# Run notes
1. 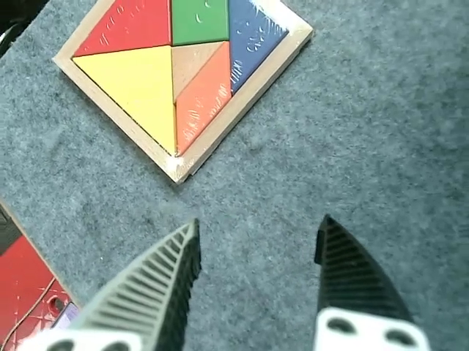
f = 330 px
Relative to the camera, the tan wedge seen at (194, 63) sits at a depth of 0.222 m.
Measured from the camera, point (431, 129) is 0.195 m away.
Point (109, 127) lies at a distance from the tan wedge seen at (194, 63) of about 0.078 m.
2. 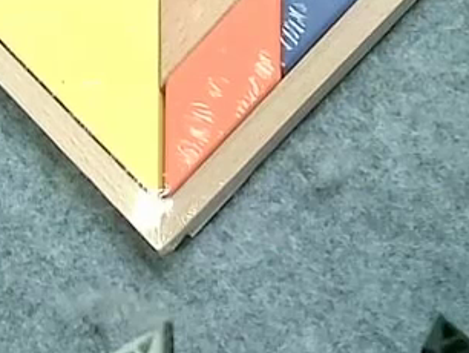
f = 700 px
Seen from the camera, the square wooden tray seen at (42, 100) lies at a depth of 0.238 m.
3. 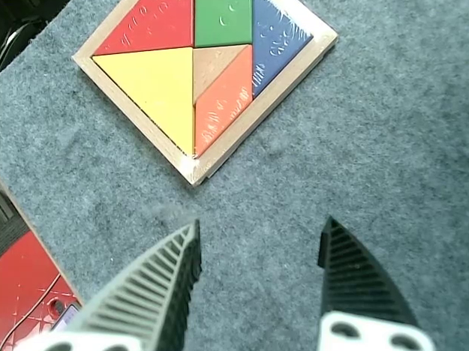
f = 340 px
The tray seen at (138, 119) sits 0.233 m from the camera.
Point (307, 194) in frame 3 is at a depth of 0.213 m.
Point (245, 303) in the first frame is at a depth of 0.213 m.
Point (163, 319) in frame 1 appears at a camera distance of 0.084 m.
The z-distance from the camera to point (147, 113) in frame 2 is 0.229 m.
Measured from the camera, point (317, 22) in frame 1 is 0.214 m away.
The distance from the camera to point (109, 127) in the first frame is 0.242 m.
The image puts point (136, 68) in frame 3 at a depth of 0.236 m.
